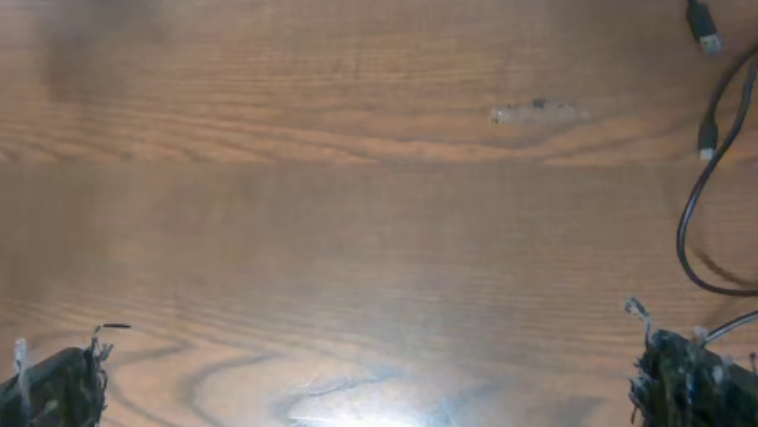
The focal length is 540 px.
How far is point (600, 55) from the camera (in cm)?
45.8
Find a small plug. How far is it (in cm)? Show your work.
Position in the image: (700, 20)
Edges: (693, 2), (712, 53)
Size in the image = √((712 − 693)² + (53 − 2)²) = 54 px
Actual size ≈ 4.6 cm
Distance = focal length × actual size / size in the image = 540 × 4.6 / 54 = 46.0 cm
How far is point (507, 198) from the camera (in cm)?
45.5
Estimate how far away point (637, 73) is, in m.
0.446
